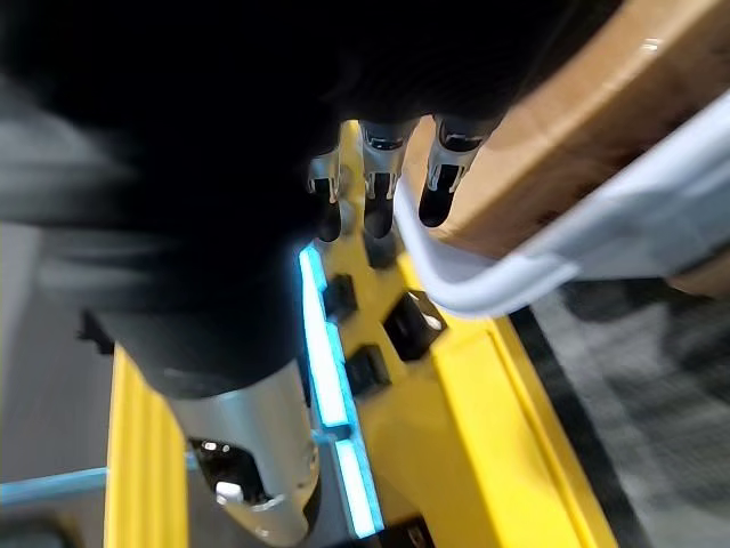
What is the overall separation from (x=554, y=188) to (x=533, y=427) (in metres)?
0.393

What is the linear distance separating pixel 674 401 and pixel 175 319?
675 millimetres

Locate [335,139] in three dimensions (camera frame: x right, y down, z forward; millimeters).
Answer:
(-3, -29, 70)

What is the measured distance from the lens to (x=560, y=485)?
47.2cm

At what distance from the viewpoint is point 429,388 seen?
61.6 centimetres

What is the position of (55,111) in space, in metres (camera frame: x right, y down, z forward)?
(-0.038, -0.023, 0.045)

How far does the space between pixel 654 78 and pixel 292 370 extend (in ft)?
0.881

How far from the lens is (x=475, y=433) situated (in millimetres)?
532

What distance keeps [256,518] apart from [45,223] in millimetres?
93

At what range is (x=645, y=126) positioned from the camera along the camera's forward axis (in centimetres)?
22.5

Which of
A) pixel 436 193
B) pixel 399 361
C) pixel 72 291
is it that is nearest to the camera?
pixel 72 291

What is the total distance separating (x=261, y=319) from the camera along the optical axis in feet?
0.252

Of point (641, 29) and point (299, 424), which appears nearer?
point (299, 424)

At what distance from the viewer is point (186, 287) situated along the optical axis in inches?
2.57

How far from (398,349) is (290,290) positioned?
25.05 inches

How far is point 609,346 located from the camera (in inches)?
22.32

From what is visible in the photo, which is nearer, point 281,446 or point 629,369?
point 281,446

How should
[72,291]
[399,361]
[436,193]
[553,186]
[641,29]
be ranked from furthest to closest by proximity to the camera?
[399,361] > [553,186] > [641,29] > [436,193] > [72,291]

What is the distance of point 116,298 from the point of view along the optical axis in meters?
0.064

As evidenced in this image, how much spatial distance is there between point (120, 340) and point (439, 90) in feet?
0.270

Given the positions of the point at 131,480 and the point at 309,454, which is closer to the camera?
the point at 309,454

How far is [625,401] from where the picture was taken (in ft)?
1.779

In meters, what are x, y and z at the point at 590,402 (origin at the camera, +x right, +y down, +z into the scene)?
(0.404, 0.198, 0.584)
